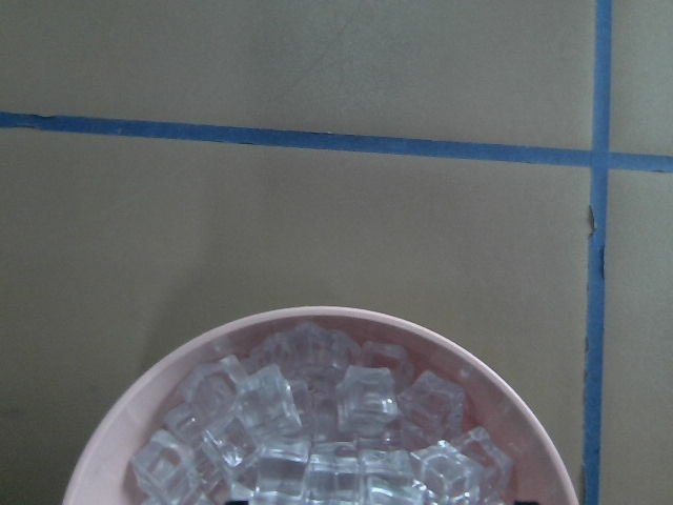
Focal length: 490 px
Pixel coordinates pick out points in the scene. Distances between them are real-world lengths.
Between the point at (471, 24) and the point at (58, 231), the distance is 0.286 m.
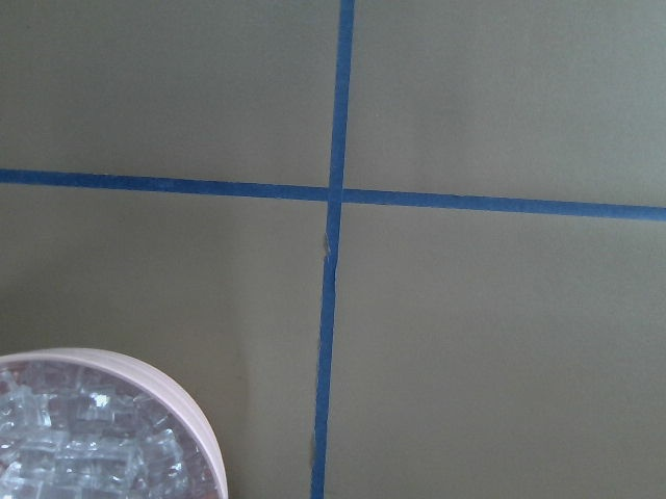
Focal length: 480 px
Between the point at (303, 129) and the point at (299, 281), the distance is 0.110 m.
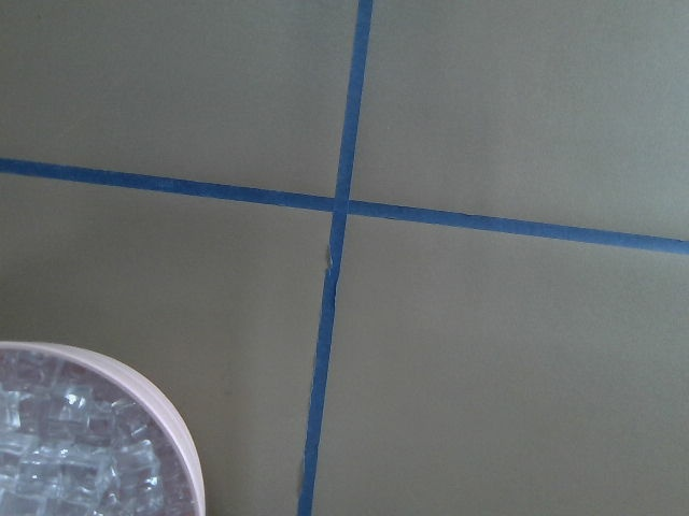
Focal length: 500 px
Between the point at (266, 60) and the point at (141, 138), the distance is 0.101 m.
